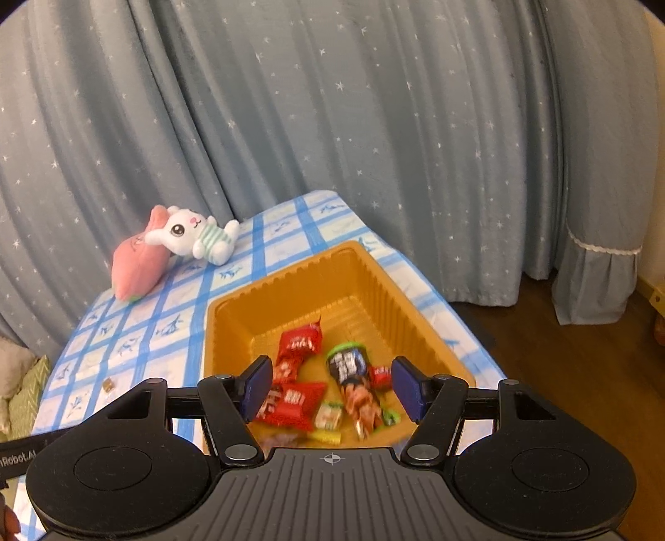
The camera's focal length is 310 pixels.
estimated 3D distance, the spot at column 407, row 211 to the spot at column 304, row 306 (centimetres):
65.8
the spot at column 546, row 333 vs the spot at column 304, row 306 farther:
spot at column 546, row 333
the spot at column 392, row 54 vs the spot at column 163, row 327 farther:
spot at column 392, row 54
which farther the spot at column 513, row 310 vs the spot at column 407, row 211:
spot at column 513, row 310
